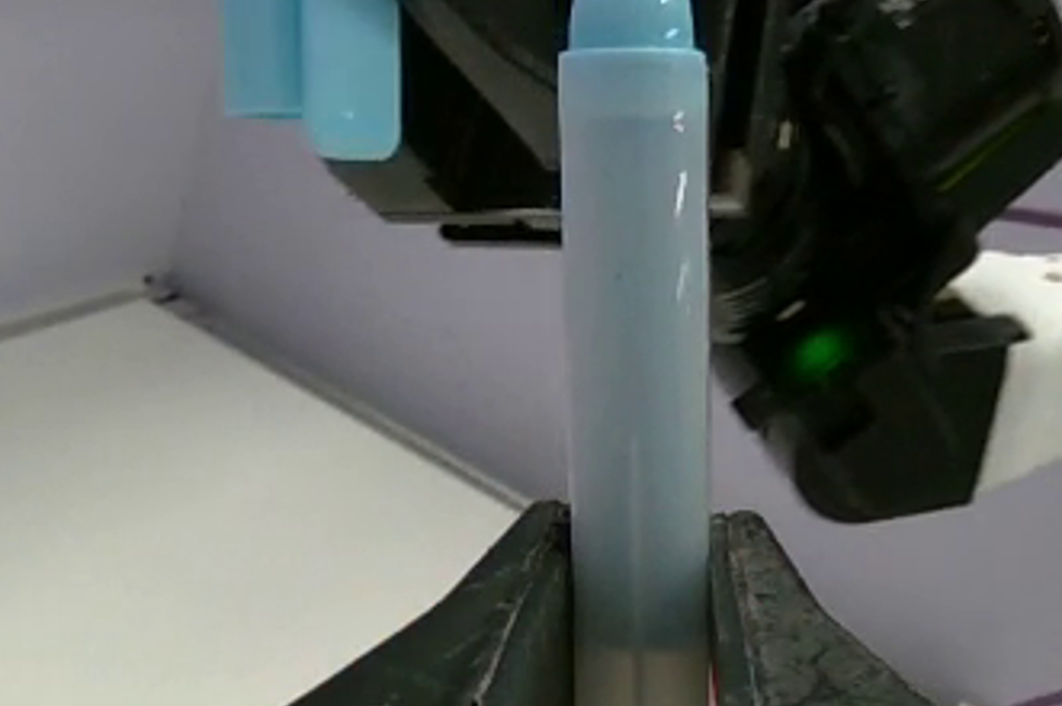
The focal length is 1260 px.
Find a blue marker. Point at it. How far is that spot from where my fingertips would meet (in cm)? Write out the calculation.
Where the fingertips would meet: at (646, 531), depth: about 14.9 cm
Blue marker: at (633, 377), depth: about 11.9 cm
Forward = object depth - fingertip depth = 11.9 - 14.9 = -3.0 cm
Right of the fingertips: about 0.0 cm
Down from the fingertips: about -1.8 cm
Total distance = sqrt(forward^2 + right^2 + down^2) = sqrt((-3.0)^2 + 0.0^2 + (-1.8)^2) = 3.5 cm
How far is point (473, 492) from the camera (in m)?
0.922
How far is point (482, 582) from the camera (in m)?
0.112
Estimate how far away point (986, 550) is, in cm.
86.8
